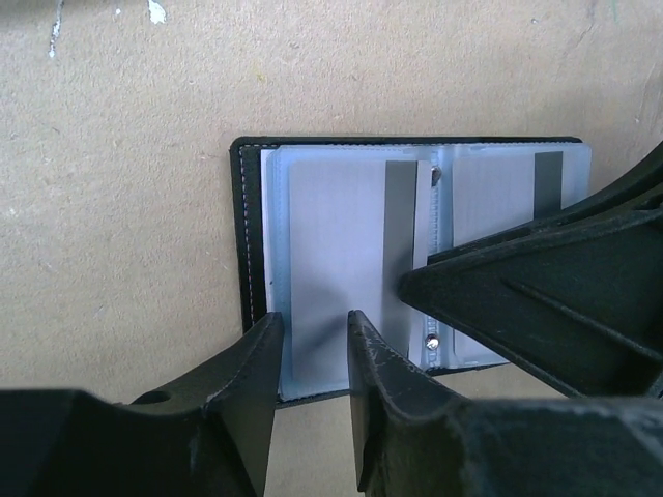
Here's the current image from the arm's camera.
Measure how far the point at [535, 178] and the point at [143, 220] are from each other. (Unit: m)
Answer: 0.152 m
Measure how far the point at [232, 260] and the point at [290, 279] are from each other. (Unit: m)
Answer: 0.022 m
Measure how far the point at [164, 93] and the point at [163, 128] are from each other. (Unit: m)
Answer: 0.011 m
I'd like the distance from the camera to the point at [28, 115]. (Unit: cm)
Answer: 12.0 cm
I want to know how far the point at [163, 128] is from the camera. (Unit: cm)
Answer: 13.3 cm
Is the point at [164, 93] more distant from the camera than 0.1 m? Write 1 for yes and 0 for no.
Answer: 1
